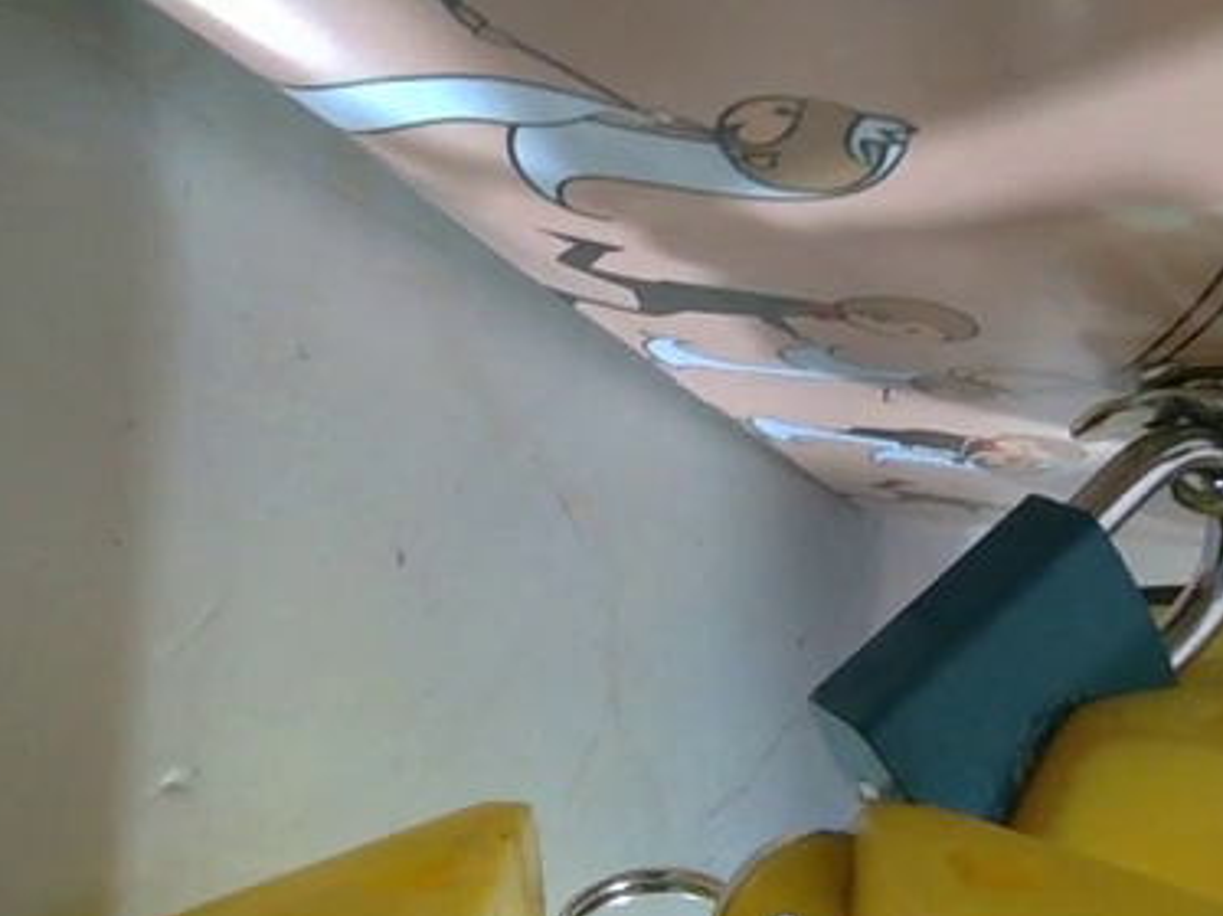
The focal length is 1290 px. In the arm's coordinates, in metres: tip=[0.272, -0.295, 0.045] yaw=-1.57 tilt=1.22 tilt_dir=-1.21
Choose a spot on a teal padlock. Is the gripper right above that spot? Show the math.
Teal padlock: at (1002, 646)
Spot straight below the gripper: (385, 800)
Offset right in the picture ≈ 0.013 m
Offset up in the picture ≈ 0.014 m
Picture right, in the arm's axes = (cos(yaw), sin(yaw)) = (cos(-1.57), sin(-1.57)) = (0.001, -1.000)
Picture up, in the arm's axes = (-sin(yaw), cos(yaw)) = (1.000, 0.001)
Move = offset right · picture right + offset up · picture up = 0.013 · (0.001, -1.000) + 0.014 · (1.000, 0.001) = (0.014, -0.013) m
Target = tip + move = (0.272, -0.295) + (0.014, -0.013) = (0.286, -0.308) m
Length of the move = √(0.014² + (-0.013)²) = 0.019 m
Lined up (within 0.02 m)? 0.019 < 0.02, so yes
